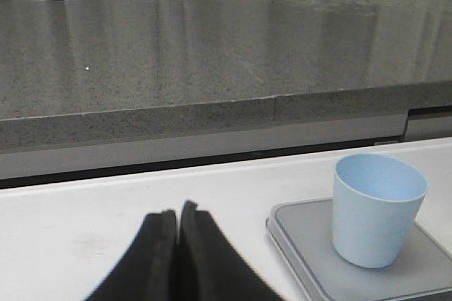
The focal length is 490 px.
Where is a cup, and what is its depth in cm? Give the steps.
Position in the image: (371, 209)
Opposite edges: (352, 263), (388, 156)
Size in pixels = √((388 - 352)² + (263 - 156)²) = 113 px
Actual size ≈ 10.2 cm
Depth = focal length × actual size / size in pixels = 490 × 10.2 / 113 = 44.2 cm
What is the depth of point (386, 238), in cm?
42.2
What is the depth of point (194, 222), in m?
0.112
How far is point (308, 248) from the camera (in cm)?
47.0
